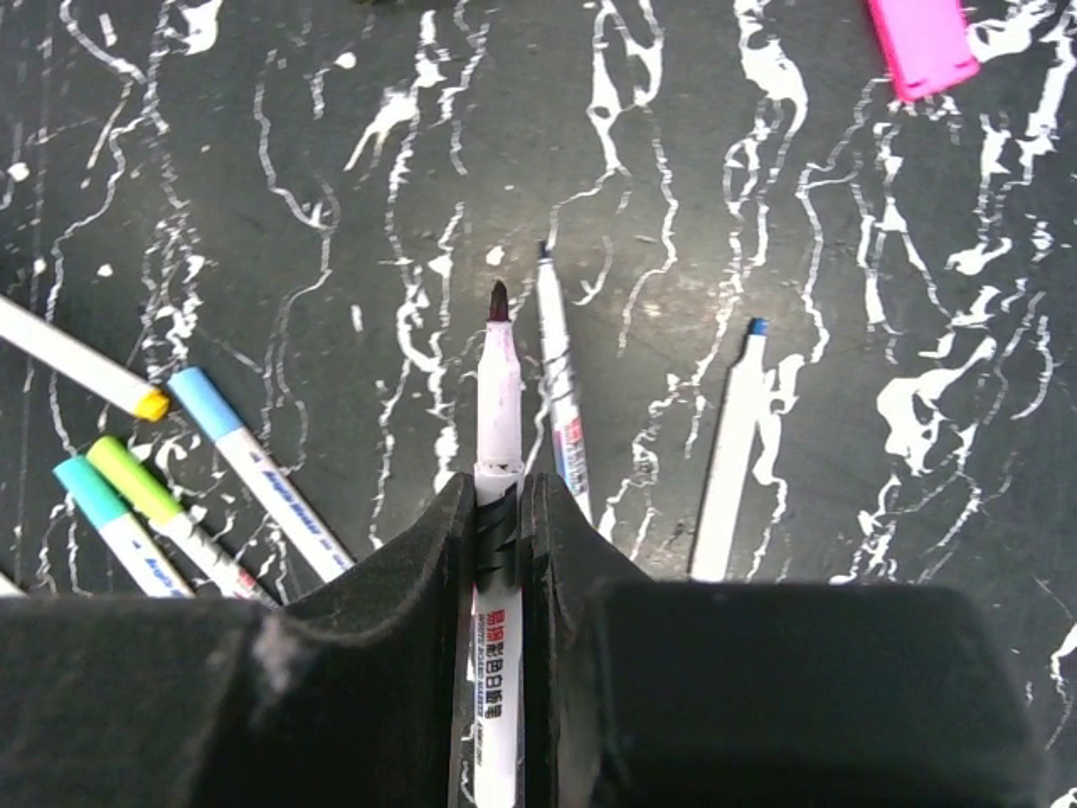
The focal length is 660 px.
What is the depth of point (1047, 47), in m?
0.236
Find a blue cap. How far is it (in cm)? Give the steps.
Position in the image: (192, 386)
Edge pixels: (180, 372), (228, 433)
Size in pixels = sqrt((228 - 180)**2 + (433 - 372)**2) = 78 px
True size ~ 3.0 cm
Depth = focal length * true size / size in pixels = 660 * 3.0 / 78 = 25.4 cm
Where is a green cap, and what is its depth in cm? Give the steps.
Position in the image: (106, 455)
Edge pixels: (95, 443), (171, 519)
Size in pixels = sqrt((171 - 95)**2 + (519 - 443)**2) = 107 px
True size ~ 4.2 cm
Depth = focal length * true size / size in pixels = 660 * 4.2 / 107 = 25.9 cm
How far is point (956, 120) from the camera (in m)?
0.240
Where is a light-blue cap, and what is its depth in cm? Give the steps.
Position in the image: (76, 475)
Edge pixels: (67, 460), (111, 519)
Size in pixels = sqrt((111 - 67)**2 + (519 - 460)**2) = 74 px
True size ~ 2.9 cm
Depth = focal length * true size / size in pixels = 660 * 2.9 / 74 = 25.9 cm
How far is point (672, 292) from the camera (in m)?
0.253
